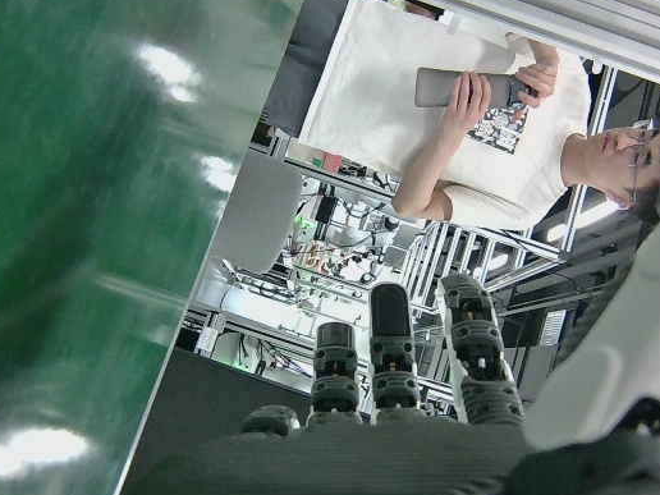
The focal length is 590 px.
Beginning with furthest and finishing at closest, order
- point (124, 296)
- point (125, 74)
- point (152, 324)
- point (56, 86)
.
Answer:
1. point (152, 324)
2. point (124, 296)
3. point (125, 74)
4. point (56, 86)

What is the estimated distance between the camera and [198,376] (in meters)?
0.561

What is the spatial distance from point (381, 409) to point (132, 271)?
10.1 cm

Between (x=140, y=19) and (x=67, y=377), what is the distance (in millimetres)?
80

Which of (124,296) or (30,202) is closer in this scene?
(30,202)

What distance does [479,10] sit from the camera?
1.703 ft

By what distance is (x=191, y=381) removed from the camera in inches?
22.05

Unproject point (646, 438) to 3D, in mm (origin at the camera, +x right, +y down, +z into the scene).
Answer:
(36, 22, 65)

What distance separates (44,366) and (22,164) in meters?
0.051

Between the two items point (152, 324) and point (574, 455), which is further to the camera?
point (152, 324)

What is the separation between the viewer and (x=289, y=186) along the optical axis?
2024 mm

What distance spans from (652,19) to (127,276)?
1.720 ft

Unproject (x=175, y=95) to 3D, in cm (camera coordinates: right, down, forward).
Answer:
(-3.6, -3.6, 14.4)

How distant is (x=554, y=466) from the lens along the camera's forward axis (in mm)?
69

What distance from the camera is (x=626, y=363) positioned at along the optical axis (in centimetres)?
6.9

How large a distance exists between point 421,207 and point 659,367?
105.8cm

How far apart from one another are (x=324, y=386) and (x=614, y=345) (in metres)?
0.150

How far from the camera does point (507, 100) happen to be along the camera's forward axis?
3.333 feet

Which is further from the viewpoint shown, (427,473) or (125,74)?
(125,74)

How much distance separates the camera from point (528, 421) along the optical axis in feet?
0.254

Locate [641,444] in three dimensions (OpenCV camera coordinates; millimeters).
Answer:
(35, 22, 64)

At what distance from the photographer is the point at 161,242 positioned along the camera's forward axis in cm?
17.7

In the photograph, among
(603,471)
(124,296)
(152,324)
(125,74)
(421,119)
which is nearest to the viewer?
(603,471)
